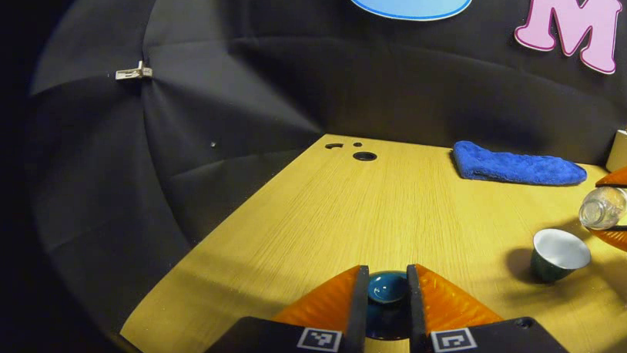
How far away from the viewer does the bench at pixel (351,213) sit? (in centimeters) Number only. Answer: 34.5
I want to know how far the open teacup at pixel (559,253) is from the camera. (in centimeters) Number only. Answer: 16.2
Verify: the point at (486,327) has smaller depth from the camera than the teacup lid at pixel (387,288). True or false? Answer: True
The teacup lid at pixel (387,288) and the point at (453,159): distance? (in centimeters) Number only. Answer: 49.2
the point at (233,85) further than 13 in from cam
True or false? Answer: True
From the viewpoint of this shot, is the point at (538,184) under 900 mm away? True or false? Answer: True
